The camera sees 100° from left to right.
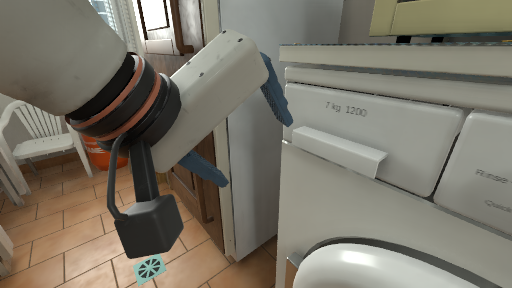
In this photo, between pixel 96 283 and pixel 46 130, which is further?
pixel 46 130

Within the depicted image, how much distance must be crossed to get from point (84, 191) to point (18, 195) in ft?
1.03

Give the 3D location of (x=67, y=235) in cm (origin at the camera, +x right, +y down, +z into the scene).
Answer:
(-96.6, 46.9, 110.3)

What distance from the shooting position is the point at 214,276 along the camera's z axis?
35.53 inches

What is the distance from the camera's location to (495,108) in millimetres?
173

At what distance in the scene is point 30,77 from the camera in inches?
3.80

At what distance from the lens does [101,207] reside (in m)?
1.29

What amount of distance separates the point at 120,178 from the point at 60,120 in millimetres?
702

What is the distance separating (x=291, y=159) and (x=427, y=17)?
310mm

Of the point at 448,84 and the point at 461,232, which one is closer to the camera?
the point at 448,84

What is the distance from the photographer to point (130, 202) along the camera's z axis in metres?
1.33

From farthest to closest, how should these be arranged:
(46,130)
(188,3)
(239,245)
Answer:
(46,130)
(239,245)
(188,3)

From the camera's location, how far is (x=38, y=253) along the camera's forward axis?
3.308 feet

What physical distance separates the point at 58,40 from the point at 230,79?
0.321 feet

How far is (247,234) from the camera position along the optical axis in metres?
0.91

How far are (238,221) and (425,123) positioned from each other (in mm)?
749

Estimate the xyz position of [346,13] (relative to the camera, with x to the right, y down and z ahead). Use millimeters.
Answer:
(383, -553, 911)

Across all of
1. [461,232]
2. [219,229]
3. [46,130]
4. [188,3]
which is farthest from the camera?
[46,130]

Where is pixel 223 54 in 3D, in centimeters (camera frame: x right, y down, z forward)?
(-2.4, -6.7, 16.1)

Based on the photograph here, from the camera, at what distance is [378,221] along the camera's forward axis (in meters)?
0.28

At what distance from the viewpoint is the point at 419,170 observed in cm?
22.4

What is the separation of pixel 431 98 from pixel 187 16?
1.915ft

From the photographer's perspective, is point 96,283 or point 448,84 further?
point 96,283
